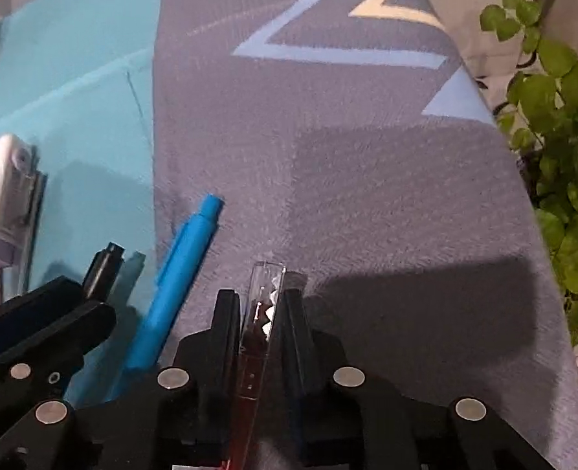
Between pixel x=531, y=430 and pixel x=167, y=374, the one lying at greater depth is pixel x=531, y=430.
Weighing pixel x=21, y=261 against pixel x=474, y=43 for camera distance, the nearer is pixel x=21, y=261.
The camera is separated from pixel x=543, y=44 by 35.6 centimetres.
